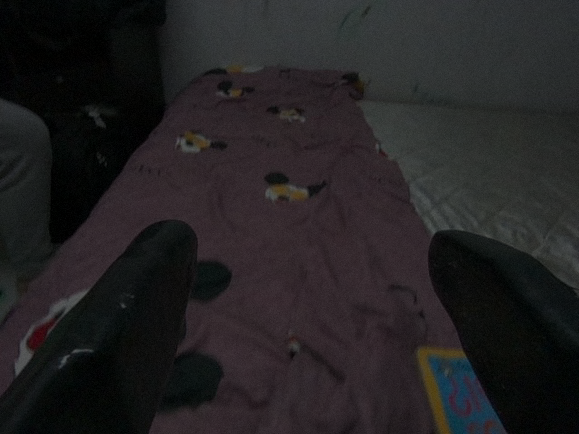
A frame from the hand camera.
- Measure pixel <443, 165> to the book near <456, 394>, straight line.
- 673 mm
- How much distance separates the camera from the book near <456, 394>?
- 384 mm
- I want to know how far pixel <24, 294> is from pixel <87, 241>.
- 114 mm
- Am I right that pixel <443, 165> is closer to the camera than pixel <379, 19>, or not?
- yes
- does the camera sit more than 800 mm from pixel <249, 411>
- no
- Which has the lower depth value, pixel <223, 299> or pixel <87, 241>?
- pixel <223, 299>
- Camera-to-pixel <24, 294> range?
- 482 mm
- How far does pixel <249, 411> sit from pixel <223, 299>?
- 163 mm
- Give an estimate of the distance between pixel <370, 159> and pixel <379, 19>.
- 679 mm
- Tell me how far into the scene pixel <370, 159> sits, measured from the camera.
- 884 mm
